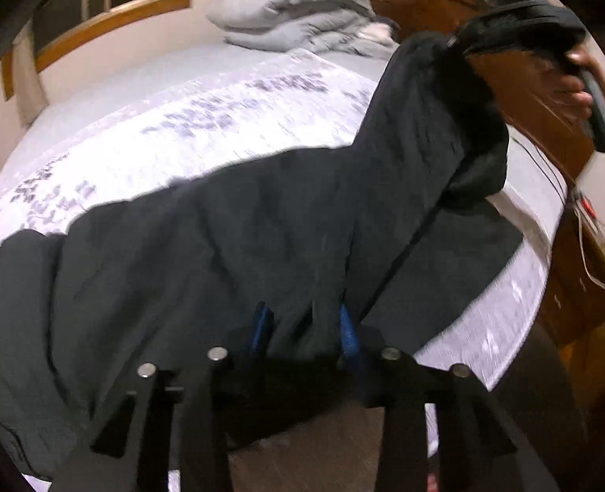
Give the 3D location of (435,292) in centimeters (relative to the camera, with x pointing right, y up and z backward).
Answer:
(9.9, -3.4, -15.8)

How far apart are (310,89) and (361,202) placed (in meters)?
0.365

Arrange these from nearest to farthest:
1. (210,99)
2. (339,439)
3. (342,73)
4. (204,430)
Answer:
1. (204,430)
2. (339,439)
3. (210,99)
4. (342,73)

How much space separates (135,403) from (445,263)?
0.211 metres

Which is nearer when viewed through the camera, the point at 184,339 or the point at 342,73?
the point at 184,339

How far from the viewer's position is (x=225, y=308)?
0.131 meters

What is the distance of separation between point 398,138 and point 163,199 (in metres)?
0.207

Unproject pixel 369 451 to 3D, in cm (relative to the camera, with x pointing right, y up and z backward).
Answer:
(4.1, -12.6, -10.4)

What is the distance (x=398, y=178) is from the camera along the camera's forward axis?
178 millimetres

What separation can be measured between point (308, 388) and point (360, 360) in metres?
0.063

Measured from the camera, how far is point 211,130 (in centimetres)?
27.6

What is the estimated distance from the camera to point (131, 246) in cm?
15.1

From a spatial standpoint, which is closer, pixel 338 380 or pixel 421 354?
pixel 338 380

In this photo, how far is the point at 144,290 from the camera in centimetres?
13.6

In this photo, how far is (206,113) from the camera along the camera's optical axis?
0.316 meters

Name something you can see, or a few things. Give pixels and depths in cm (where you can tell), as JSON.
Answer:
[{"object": "patterned bed cover", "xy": [184, 123], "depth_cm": 29.3}, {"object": "folded grey duvet", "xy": [295, 21]}]

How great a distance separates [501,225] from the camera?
204 millimetres

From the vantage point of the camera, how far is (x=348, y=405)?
4.70 inches
